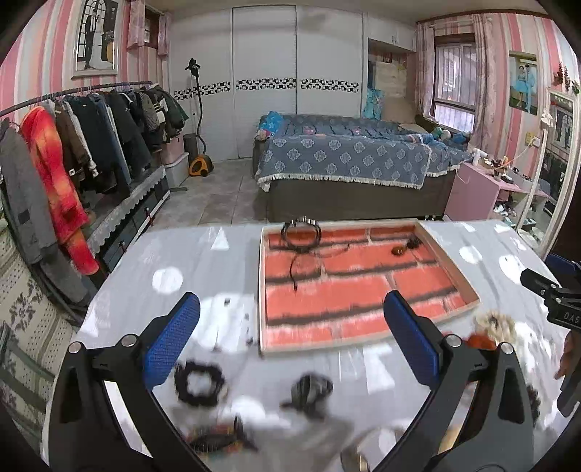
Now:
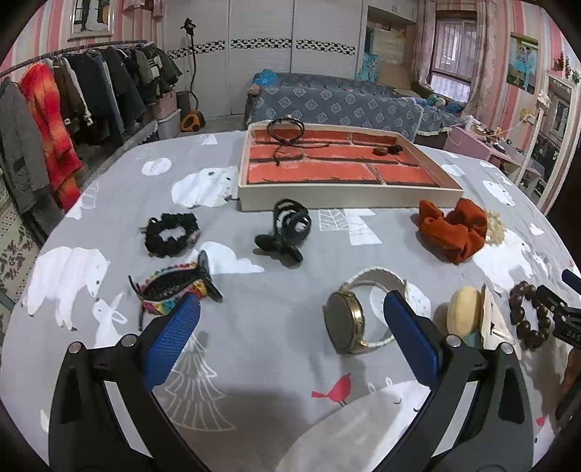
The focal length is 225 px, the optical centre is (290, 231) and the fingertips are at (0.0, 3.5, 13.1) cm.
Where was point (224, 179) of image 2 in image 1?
[243, 317]
